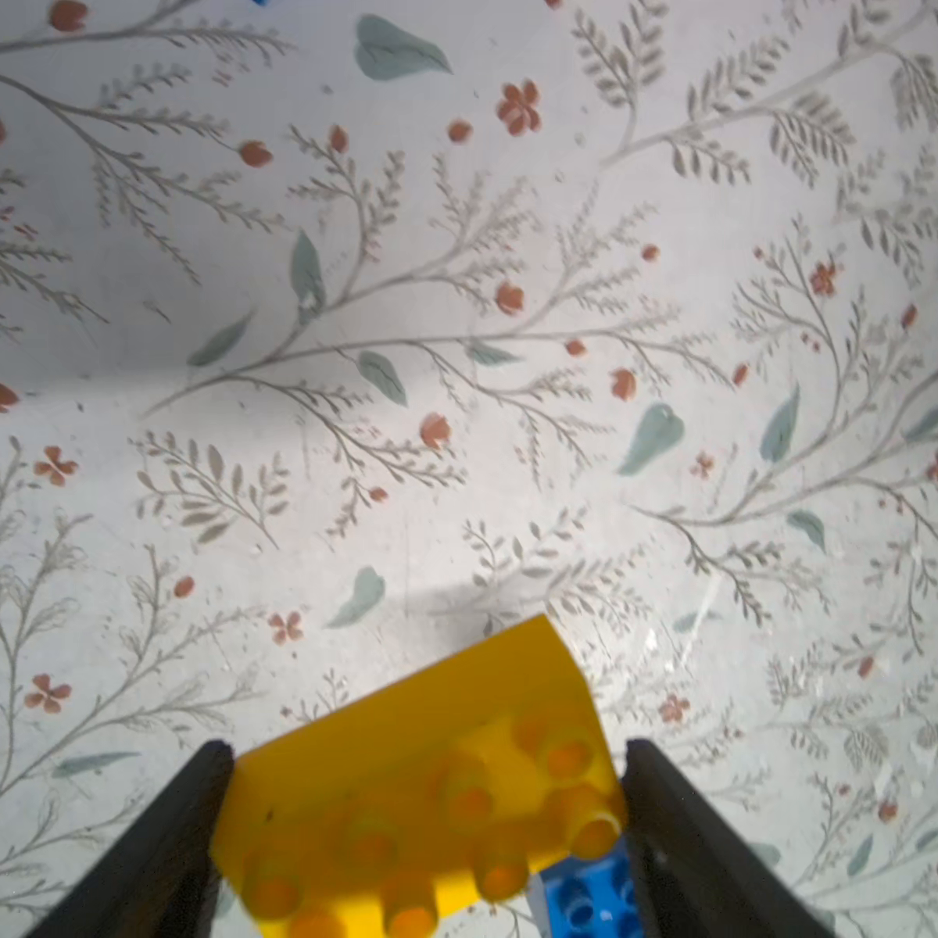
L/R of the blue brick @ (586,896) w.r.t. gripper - Right.
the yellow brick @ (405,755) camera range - 83 millimeters.
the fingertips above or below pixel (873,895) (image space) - Above.
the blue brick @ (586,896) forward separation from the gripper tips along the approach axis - 15 millimeters.
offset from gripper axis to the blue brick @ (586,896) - 44 millimeters to the right / 71 millimeters down.
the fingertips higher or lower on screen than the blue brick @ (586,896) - Higher.
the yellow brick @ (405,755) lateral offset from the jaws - 3 millimeters to the left.
